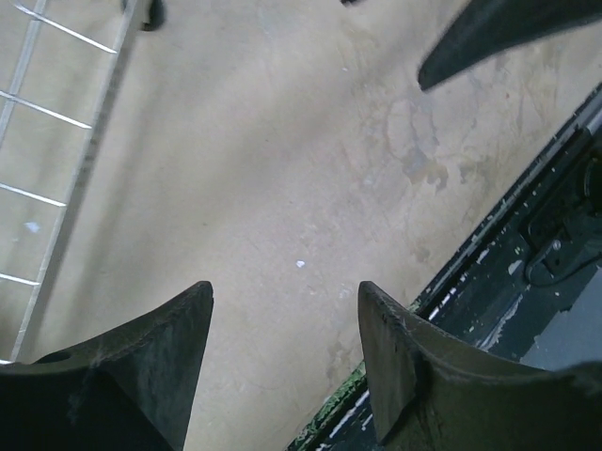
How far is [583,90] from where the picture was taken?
14.01 inches

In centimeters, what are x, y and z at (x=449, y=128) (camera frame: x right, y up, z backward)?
(11.9, 8.3, -30.2)

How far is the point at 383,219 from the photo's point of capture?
28.7 cm

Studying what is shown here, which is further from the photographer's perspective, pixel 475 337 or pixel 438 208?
pixel 475 337

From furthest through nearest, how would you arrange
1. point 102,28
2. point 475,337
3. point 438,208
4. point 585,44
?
point 585,44
point 475,337
point 438,208
point 102,28

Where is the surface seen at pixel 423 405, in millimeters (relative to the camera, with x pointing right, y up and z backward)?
(24, -35, -73)

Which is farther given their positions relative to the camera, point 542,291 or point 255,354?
point 542,291

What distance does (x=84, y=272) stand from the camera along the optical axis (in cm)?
21.6

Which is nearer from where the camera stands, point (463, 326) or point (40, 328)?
point (40, 328)

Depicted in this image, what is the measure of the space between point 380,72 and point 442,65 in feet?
0.566

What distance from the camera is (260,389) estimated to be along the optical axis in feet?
0.865

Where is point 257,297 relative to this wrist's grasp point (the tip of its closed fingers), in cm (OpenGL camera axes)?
(-2.6, -2.3, -10.8)

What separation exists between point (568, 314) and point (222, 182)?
365 mm

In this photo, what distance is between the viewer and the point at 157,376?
91 mm

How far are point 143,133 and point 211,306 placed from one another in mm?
130

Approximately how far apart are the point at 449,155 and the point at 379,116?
0.241 ft

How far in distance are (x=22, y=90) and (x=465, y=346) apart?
0.245 meters

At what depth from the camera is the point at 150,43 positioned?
0.713 feet

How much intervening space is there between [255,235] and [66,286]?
0.384 feet

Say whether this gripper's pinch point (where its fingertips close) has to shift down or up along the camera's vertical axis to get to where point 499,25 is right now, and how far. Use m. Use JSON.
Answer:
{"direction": "up", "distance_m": 0.086}

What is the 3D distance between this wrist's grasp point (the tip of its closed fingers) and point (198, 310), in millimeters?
36

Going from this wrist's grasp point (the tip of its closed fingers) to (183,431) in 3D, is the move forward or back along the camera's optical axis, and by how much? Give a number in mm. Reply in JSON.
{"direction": "back", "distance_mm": 35}

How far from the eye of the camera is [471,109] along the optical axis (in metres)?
0.308

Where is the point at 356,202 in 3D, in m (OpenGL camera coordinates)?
(0.039, 0.020, -0.278)

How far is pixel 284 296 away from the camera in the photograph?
0.865 feet

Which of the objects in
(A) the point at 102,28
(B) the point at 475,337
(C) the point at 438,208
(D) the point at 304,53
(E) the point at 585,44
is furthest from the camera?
(E) the point at 585,44

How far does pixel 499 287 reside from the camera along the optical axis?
33.4 cm
